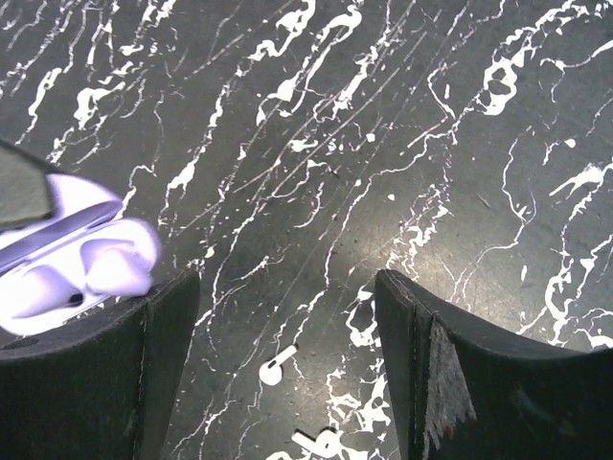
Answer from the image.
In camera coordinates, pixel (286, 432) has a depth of 270 mm.
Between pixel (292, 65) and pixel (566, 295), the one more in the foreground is pixel (566, 295).
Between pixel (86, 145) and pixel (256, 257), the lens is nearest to pixel (256, 257).
